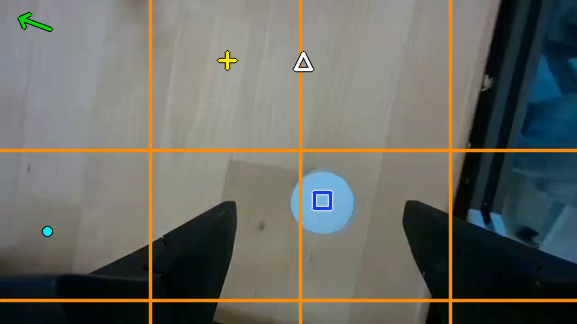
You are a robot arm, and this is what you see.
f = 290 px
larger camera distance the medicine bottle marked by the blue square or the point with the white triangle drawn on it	the point with the white triangle drawn on it
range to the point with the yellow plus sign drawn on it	181 mm
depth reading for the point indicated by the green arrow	187 mm
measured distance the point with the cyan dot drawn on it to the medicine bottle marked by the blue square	193 mm
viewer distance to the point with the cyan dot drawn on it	193 mm
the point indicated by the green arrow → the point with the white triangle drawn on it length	185 mm
